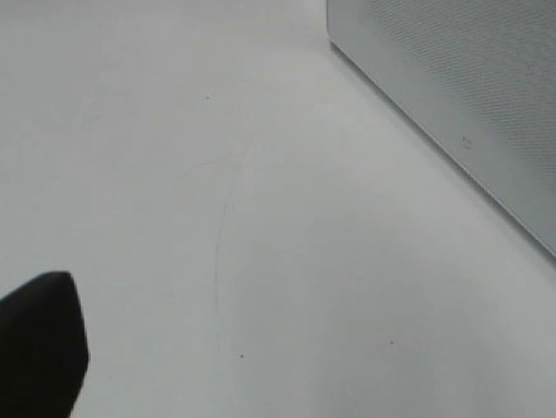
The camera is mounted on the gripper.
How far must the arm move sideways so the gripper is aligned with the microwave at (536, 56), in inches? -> I need to move sideways to line up with the microwave at (536, 56), and the move is 4.5 inches right.
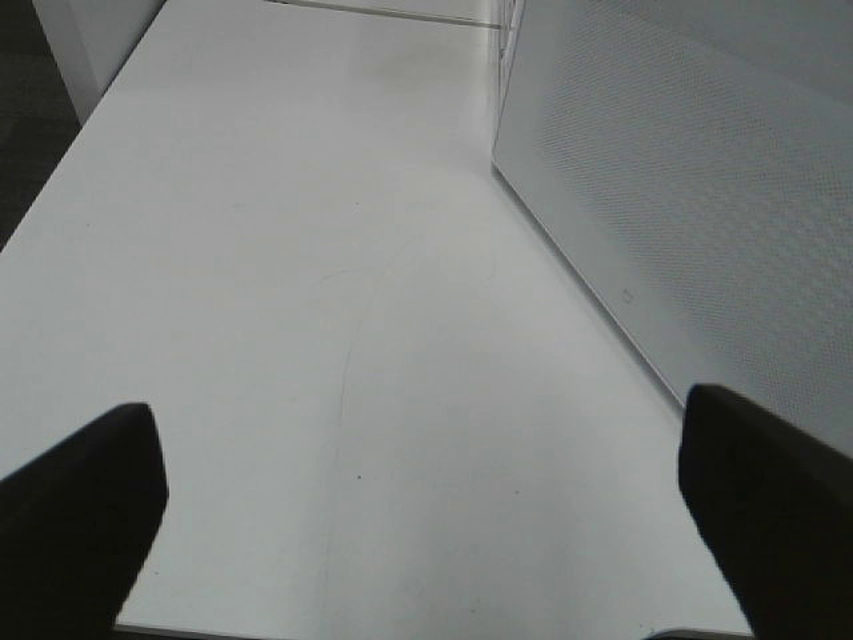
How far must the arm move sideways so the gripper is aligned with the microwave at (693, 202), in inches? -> I need to move sideways to line up with the microwave at (693, 202), and the move is 5.9 inches right.
